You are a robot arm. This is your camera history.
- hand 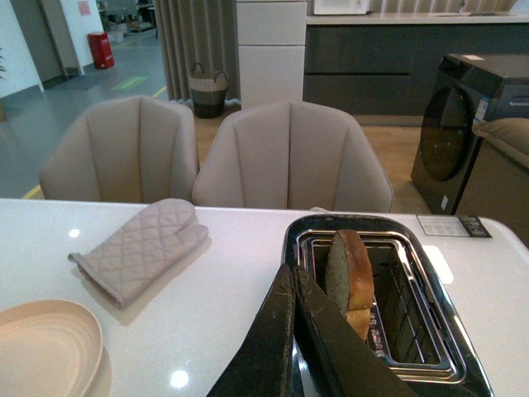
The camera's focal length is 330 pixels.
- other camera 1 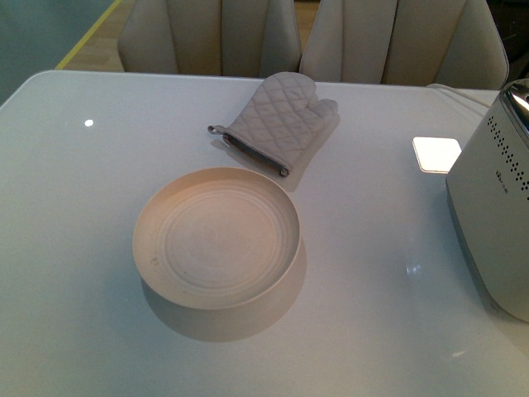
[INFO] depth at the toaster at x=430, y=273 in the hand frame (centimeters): 33.1
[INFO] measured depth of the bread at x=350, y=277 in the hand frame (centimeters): 26.6
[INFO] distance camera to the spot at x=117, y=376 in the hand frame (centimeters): 42.8
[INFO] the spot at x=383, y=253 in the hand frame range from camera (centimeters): 37.6
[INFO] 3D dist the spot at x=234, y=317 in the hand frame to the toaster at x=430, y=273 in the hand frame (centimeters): 30.2
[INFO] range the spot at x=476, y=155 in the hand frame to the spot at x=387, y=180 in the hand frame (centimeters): 112.3
